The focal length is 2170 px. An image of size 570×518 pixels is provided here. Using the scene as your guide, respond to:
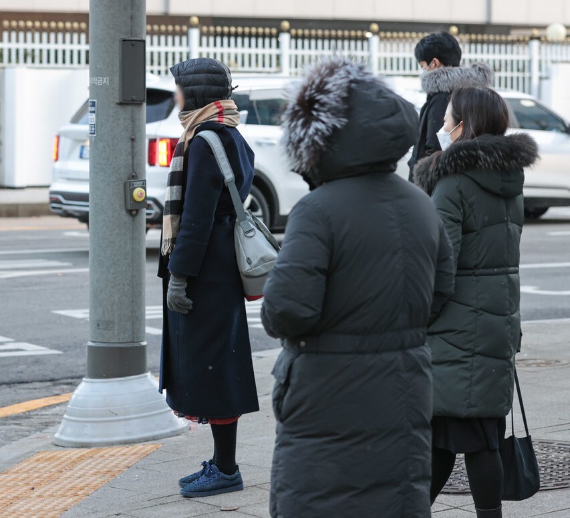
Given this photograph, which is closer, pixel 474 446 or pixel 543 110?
pixel 474 446

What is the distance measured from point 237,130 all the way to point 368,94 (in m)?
3.69

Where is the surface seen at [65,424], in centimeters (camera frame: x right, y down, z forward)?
(-110, 82, 1080)

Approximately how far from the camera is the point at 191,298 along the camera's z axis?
8.95 m

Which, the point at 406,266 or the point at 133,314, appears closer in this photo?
the point at 406,266

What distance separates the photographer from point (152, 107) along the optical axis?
2445 cm

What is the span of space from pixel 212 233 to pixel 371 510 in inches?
135

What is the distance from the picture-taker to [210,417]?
8.97 metres

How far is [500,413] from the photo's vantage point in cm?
743

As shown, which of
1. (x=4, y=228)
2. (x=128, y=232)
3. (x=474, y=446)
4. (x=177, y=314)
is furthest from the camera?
(x=4, y=228)

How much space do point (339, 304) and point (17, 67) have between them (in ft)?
121

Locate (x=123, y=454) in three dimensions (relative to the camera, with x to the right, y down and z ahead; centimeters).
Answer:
(-76, 92, 1023)

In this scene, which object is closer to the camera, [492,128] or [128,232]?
[492,128]

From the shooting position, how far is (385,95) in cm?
577

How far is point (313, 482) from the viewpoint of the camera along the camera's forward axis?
5.61 m

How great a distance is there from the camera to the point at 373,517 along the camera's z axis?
5.66m

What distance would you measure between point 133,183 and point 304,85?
501cm

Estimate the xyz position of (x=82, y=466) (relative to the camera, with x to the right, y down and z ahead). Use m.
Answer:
(-0.93, 0.95, 9.99)

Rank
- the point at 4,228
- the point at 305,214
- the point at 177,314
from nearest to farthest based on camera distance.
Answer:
1. the point at 305,214
2. the point at 177,314
3. the point at 4,228

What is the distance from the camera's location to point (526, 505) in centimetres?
857

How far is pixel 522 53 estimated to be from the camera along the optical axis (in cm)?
5144

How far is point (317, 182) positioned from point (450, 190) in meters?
1.64

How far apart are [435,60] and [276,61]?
36315 mm
